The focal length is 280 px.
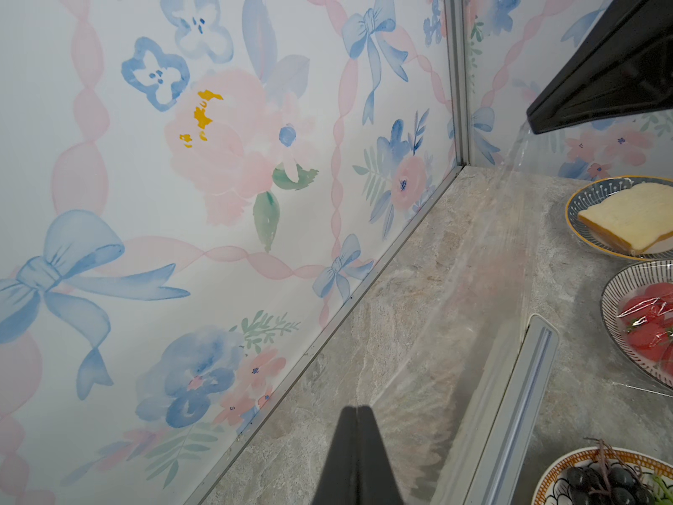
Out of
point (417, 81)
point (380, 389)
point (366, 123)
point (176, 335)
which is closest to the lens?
point (176, 335)

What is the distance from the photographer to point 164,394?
0.415 m

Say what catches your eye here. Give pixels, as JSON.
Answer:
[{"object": "plastic wrap", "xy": [484, 270]}]

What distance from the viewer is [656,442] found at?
0.300 meters

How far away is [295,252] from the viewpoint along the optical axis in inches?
20.00

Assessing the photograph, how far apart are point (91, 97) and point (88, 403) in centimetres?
32.4

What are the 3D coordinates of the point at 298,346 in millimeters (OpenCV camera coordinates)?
(-72, 176, 569)

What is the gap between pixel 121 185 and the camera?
33.0 centimetres

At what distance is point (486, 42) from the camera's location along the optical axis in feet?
1.992

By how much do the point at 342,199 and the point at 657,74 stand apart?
0.439 metres

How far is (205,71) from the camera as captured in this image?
353mm

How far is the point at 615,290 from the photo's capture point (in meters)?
0.387

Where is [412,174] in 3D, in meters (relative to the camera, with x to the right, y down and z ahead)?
(0.189, -0.177, 0.682)

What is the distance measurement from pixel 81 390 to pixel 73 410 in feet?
0.074

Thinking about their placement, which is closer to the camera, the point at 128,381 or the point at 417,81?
the point at 128,381

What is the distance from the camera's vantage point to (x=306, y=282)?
0.542 meters

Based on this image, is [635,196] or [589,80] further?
[635,196]

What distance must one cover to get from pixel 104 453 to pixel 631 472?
61.8 centimetres
